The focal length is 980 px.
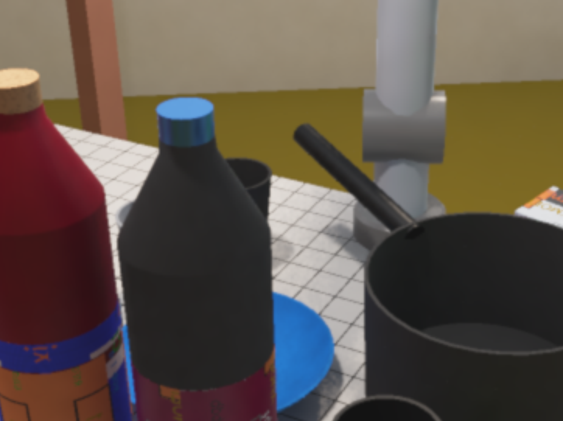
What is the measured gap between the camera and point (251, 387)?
22.73 inches

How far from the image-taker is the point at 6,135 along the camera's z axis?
56.9 cm

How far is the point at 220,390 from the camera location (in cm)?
56.5

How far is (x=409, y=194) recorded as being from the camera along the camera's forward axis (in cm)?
96.5

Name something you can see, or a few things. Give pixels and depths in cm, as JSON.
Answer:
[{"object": "pot", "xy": [490, 308], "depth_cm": 86.0}, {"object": "bottle", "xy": [47, 300], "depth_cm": 59.3}]

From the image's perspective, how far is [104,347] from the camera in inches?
24.92
